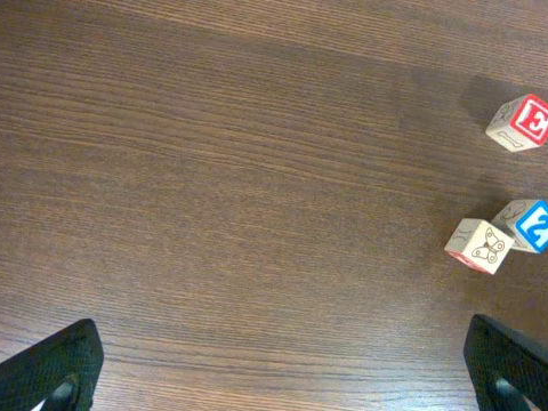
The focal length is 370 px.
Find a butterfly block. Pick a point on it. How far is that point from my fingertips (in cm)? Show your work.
Where the fingertips would meet: pixel (283, 337), depth ≈ 9.5 cm
Butterfly block: pixel (480, 244), depth ≈ 27.2 cm
Ahead = object depth − fingertip depth = 27.2 − 9.5 = 17.7 cm
Right of the fingertips ≈ 14.3 cm
Down from the fingertips ≈ -0.5 cm
Distance = √(ahead² + right² + down²) = √(17.7² + 14.3² + (-0.5)²) = 22.8 cm
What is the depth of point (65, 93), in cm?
28.4
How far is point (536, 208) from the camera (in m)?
0.273
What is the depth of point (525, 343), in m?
0.076
